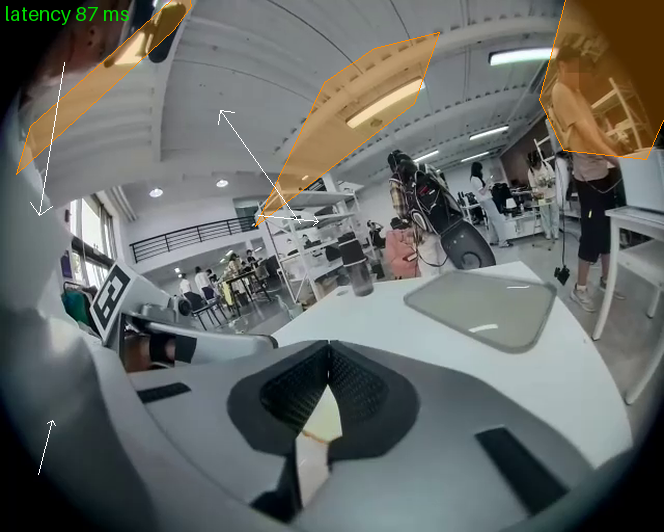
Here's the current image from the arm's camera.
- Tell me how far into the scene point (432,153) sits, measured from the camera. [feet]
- About 11.2 ft.
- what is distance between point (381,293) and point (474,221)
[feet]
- About 20.1 ft.
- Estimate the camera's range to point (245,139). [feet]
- About 6.2 ft.
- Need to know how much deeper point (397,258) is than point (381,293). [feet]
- About 5.2 ft.
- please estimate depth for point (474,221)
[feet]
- About 13.7 ft.
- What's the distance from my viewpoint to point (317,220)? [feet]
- About 8.4 ft.
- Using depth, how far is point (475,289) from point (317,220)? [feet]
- About 8.0 ft.
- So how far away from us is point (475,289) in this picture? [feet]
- About 1.1 ft.
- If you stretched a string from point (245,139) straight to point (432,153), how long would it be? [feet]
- About 15.0 ft.
